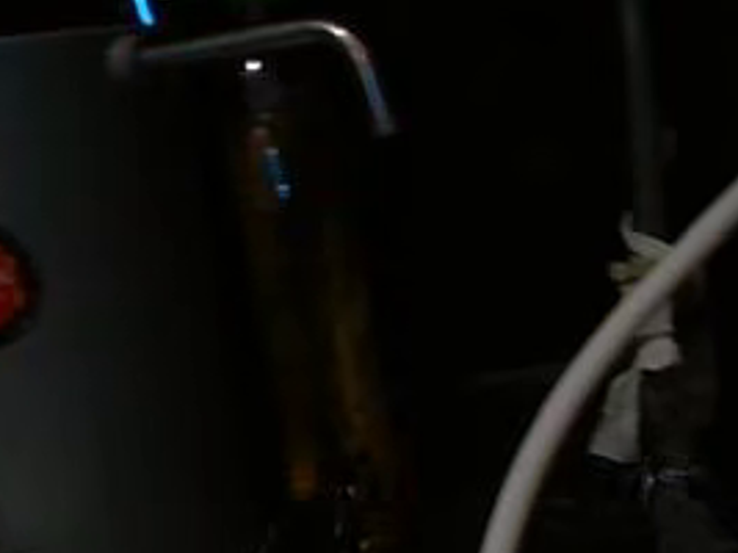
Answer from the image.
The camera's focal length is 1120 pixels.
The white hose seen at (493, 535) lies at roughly 0.36 metres from the camera.
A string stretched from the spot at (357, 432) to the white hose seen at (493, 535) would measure 0.14 metres.
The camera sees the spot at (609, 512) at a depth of 0.50 metres.
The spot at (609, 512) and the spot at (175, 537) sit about 0.20 metres from each other.
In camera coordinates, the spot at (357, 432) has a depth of 0.49 metres.
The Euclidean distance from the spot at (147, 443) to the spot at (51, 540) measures 0.05 metres.
